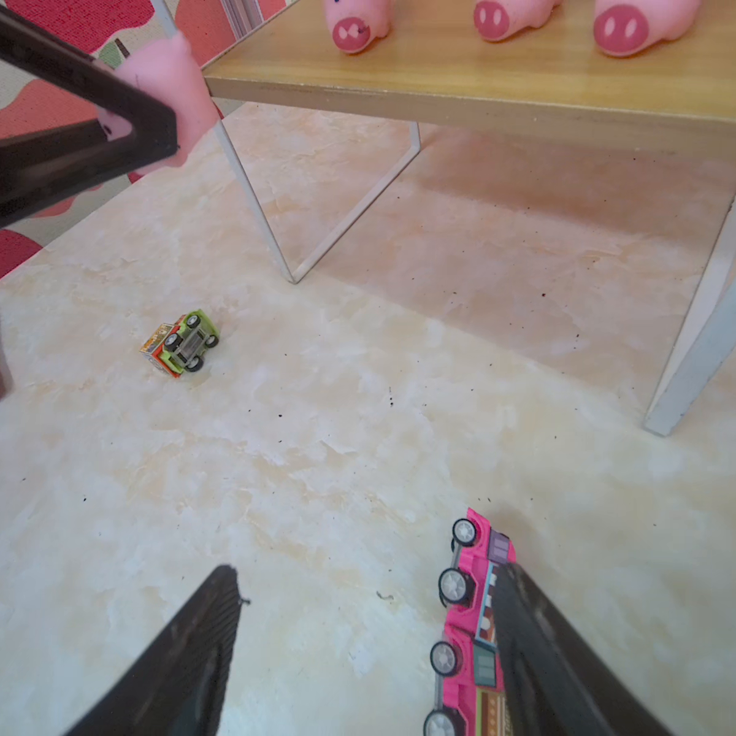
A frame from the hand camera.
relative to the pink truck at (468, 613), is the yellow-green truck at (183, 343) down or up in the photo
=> Up
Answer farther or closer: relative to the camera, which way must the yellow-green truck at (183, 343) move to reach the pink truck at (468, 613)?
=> Closer
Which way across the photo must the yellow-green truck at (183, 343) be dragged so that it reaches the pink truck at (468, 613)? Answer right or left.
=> Right
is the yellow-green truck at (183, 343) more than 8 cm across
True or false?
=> False
